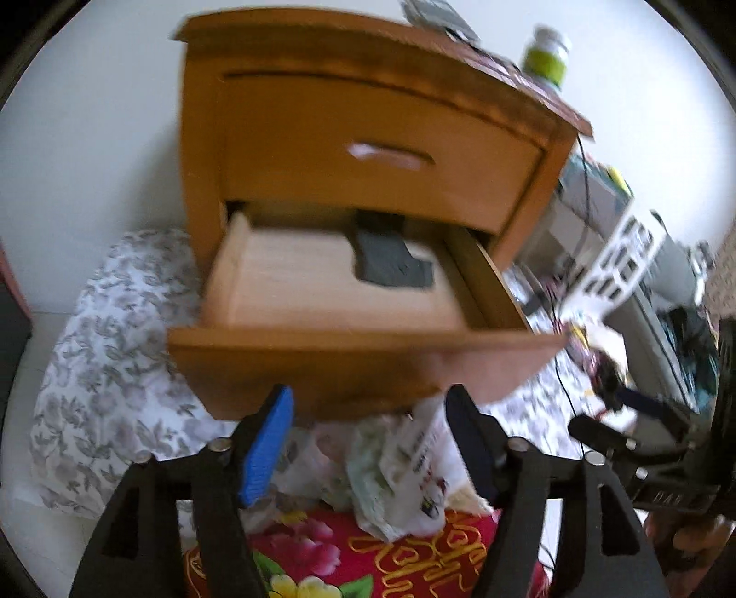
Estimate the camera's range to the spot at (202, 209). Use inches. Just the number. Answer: 10.7
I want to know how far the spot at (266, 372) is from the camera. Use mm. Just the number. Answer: 198
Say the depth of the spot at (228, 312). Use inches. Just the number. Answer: 11.4
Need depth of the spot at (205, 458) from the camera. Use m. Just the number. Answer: 0.072
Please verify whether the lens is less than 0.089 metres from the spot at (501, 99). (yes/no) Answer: no
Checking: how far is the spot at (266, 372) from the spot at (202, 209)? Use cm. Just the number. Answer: 21.6
